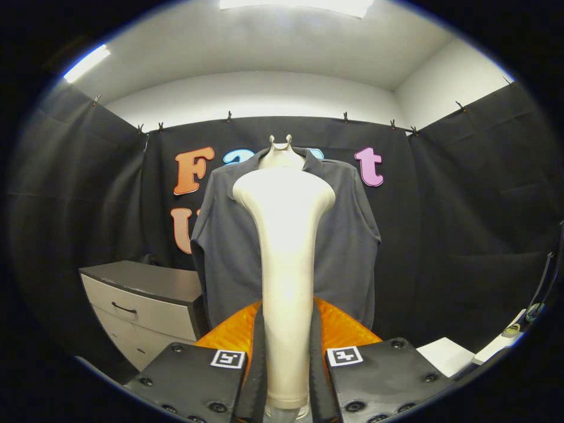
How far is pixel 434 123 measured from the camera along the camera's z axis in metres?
0.953

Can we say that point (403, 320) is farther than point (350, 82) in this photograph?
No

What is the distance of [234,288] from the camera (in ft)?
1.400

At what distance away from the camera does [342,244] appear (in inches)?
17.30

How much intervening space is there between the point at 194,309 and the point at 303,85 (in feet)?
7.407

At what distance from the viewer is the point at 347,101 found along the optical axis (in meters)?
1.667

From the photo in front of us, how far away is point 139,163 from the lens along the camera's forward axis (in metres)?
1.128

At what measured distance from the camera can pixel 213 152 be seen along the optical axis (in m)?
1.178

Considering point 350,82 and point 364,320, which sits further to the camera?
point 350,82

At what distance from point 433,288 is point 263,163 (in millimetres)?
1250

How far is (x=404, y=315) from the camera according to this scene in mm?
935

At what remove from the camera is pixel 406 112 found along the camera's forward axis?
1709 millimetres

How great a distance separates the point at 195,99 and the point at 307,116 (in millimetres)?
1182

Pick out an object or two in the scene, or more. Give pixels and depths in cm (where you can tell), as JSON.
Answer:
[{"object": "pale hanger", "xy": [282, 159]}, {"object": "dark grey collared shirt", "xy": [348, 235], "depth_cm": 44.4}]

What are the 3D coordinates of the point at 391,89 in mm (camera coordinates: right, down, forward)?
(1426, -1900, 1783)

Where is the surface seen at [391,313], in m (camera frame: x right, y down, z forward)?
(0.709, 0.757, 0.952)

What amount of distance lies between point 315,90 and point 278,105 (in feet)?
1.685
